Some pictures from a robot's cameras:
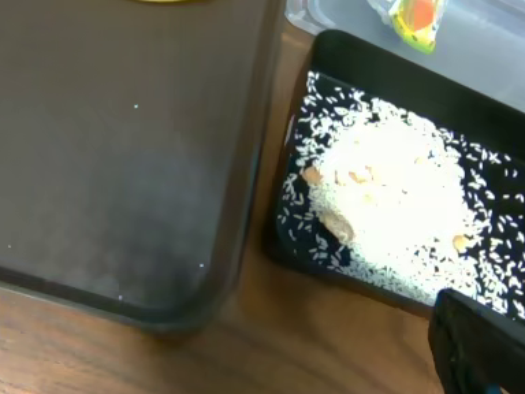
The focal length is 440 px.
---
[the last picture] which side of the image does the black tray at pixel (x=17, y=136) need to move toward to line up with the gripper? right
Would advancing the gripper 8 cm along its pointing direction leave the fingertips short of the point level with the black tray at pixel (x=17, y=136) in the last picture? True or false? true
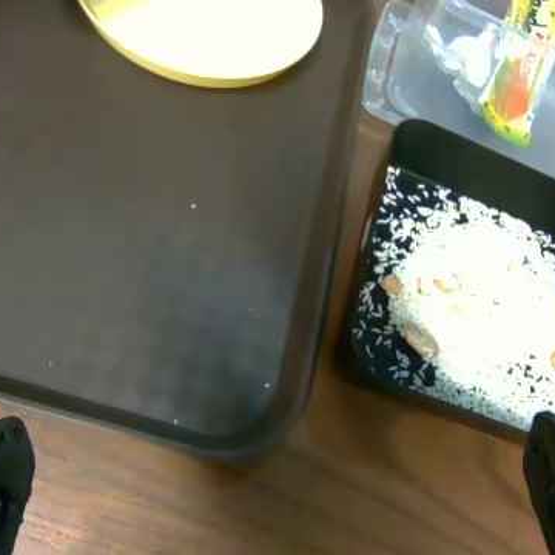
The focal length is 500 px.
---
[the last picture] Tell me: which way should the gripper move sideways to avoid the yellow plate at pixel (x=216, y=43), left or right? right
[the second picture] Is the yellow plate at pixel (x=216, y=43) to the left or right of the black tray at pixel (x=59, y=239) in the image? right
